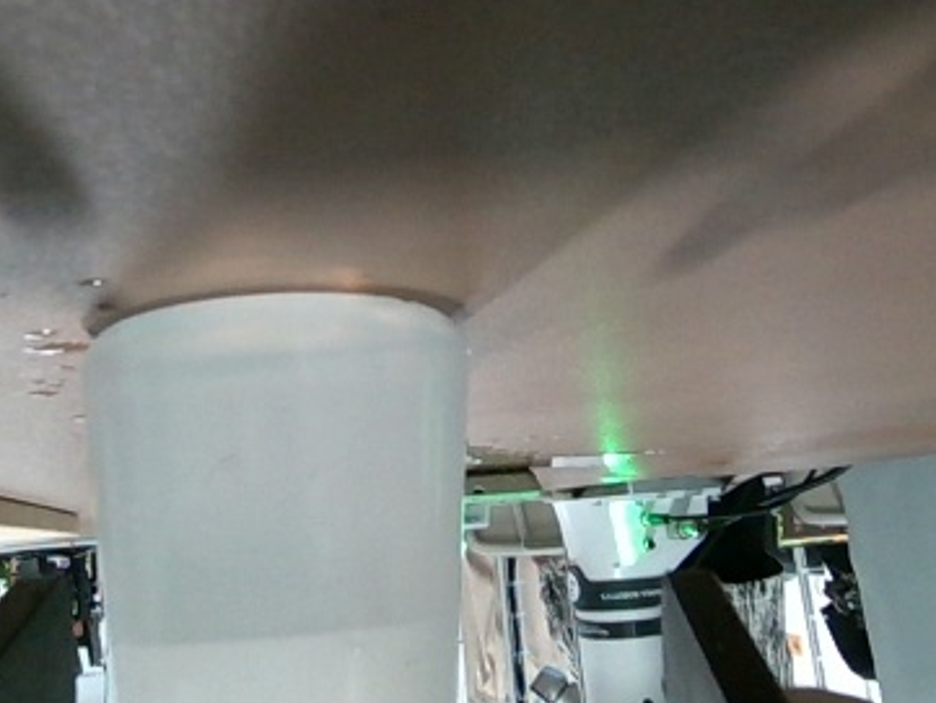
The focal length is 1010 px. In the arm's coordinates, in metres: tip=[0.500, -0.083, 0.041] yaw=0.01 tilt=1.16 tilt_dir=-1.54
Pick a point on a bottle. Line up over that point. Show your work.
Bottle: at (278, 553)
Going straight down, the gripper lands at: (370, 585)
Error right in the image ≈ -0.014 m
Error up in the image ≈ 0.005 m
Image right, in the arm's axes = (cos(yaw), sin(yaw)) = (cos(0.01), sin(0.01)) = (1.000, 0.010)
Image up, in the arm's axes = (-sin(yaw), cos(yaw)) = (-0.010, 1.000)
Move = error right × image right + error up × image up = -0.014 × (1.000, 0.010) + 0.005 × (-0.010, 1.000) = (-0.014, 0.005) m
New position = tip + move = (0.500, -0.083) + (-0.014, 0.005) = (0.486, -0.078) m
Distance to move = √((-0.014)² + 0.005²) = 0.015 m
Lined up to begin with (within 0.02 m)? 0.015 < 0.02, so yes
